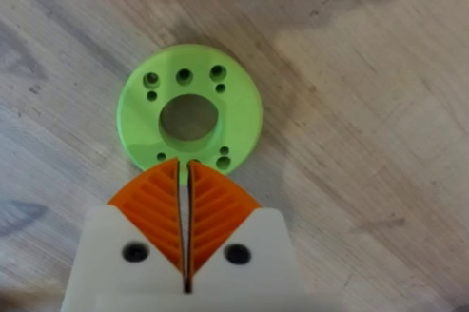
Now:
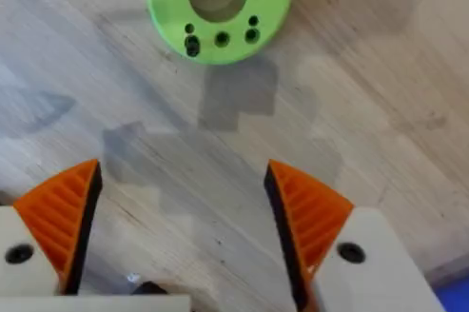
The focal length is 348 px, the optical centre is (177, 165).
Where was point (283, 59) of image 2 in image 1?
[253, 171]
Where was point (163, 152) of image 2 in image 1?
hidden
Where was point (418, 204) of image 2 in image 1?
[379, 287]
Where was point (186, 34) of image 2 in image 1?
[159, 161]
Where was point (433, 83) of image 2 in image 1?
[393, 190]
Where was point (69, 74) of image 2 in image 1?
[40, 185]
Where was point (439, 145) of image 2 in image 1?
[399, 239]
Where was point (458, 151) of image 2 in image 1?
[415, 244]
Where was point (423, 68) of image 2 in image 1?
[385, 178]
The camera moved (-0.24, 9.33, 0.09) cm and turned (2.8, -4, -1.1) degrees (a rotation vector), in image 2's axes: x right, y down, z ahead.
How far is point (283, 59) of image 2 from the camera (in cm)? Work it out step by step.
Same point in image 1: (253, 171)
Lens distortion: small
Corrected for the turn = (253, 171) rotated by (-2.8, 4, 1.1) degrees = (279, 190)
Shift in y = 190 − 59 = 131 px
Pixels from centre = 190 − 165 = 25 px
Depth = (focal length × move down − pixels from centre × move ahead) ÷ shift = (348 × 9.33 − 25 × 0.09) ÷ 131 = (3246.84 − 2.25) ÷ 131 = 3244.59 ÷ 131 = 24.8 cm
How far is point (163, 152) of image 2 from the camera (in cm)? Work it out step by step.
Same point in image 1: hidden, so can't triangulate
Estimated depth ≈ 28.3 cm
